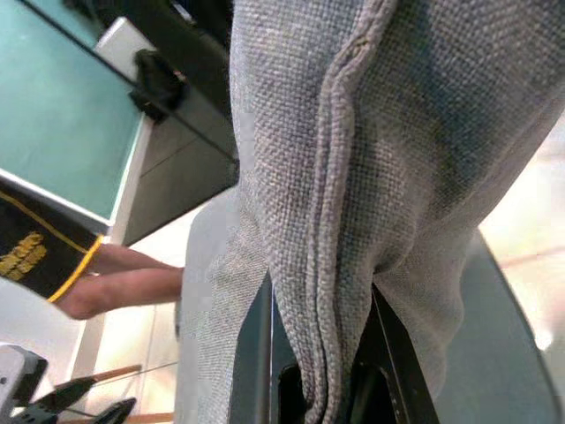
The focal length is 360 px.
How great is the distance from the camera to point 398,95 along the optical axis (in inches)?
2.43

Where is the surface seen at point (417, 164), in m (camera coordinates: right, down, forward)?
(0.025, -0.008, 0.066)

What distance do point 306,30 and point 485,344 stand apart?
435 mm

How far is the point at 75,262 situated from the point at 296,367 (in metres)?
1.023

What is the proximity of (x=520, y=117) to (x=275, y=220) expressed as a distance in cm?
4.8

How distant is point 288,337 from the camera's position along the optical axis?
0.212 ft

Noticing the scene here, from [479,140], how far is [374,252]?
0.029 m

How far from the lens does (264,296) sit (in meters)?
0.074

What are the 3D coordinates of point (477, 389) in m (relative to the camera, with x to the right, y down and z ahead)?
(0.207, 0.191, 0.376)

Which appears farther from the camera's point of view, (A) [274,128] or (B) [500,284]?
(B) [500,284]

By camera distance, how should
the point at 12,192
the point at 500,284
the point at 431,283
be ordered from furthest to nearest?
the point at 12,192, the point at 500,284, the point at 431,283

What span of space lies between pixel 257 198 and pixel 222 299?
98mm

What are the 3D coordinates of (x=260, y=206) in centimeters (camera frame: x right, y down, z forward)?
(-0.4, -0.1, 6.5)

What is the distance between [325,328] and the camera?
0.198ft

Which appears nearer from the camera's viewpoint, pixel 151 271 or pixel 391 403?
pixel 391 403

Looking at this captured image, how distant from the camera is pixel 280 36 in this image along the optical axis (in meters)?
0.060

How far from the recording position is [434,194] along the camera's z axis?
0.072 metres

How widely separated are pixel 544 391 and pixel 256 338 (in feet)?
1.384

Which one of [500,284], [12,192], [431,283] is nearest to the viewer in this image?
[431,283]

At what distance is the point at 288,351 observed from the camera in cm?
6.3

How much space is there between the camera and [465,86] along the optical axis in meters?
0.061

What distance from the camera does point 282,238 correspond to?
63mm

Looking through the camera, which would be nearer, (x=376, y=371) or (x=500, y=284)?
(x=376, y=371)
